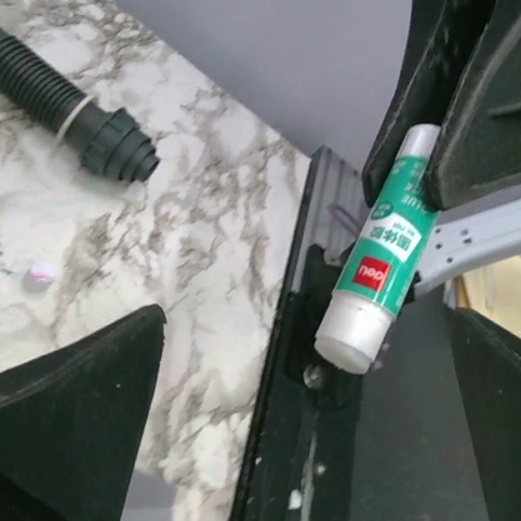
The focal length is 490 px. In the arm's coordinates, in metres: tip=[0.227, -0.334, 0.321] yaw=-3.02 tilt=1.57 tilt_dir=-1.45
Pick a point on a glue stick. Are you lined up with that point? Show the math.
Glue stick: at (370, 292)
Going straight down, the gripper lands at: (306, 317)
Gap right in the picture: about 0.001 m
Gap up in the picture: about -0.004 m
Picture right, in the arm's axes = (cos(yaw), sin(yaw)) = (cos(-3.02), sin(-3.02)) = (-0.993, -0.121)
Picture up, in the arm's axes = (-sin(yaw), cos(yaw)) = (0.121, -0.993)
Move = gap right * picture right + gap up * picture up = 0.001 * (-0.993, -0.121) + (-0.004) * (0.121, -0.993) = (-0.001, 0.004) m
New position = tip + move = (0.227, -0.334) + (-0.001, 0.004) = (0.226, -0.330) m
Distance to move = sqrt((-0.001)^2 + 0.004^2) = 0.004 m
Lined up (within 0.02 m)? 0.004 < 0.02, so yes
